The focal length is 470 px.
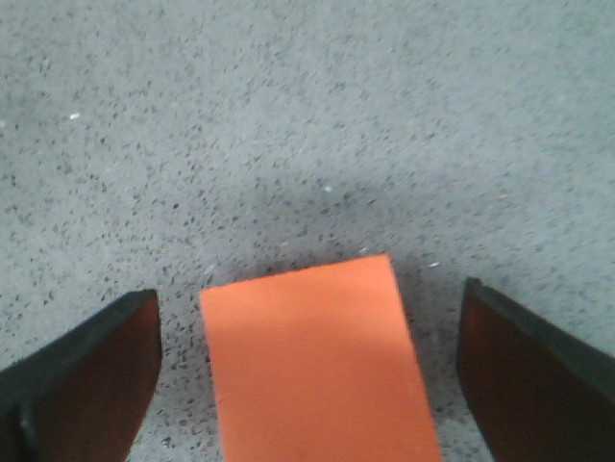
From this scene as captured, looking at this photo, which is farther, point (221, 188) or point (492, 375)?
point (221, 188)

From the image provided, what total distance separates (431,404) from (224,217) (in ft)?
0.385

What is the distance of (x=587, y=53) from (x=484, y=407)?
0.245 metres

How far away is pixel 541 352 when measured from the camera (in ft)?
0.260

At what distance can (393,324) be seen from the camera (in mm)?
138

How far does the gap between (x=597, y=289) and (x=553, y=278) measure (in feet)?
0.068

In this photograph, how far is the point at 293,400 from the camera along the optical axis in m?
0.129

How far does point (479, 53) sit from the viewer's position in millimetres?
258

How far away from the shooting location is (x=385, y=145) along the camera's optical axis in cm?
23.2

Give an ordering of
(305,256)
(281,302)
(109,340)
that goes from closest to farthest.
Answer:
(109,340) → (281,302) → (305,256)

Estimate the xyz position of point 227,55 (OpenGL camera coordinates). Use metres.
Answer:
(-0.041, 0.078, -0.239)

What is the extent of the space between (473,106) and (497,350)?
180 mm

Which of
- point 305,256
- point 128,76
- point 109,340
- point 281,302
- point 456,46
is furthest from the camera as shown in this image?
point 456,46

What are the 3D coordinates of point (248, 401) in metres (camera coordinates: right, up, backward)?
(-0.016, -0.052, -0.129)

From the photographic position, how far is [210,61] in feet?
0.776

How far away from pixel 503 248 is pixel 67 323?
19.0 cm

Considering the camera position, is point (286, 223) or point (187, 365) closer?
point (187, 365)

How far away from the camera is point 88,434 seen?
0.076 meters

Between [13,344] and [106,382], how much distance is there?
0.130 metres

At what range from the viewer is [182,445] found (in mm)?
178

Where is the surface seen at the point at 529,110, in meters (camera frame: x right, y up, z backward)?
(0.116, 0.052, -0.249)

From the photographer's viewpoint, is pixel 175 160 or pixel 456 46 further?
pixel 456 46

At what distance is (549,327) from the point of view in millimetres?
84
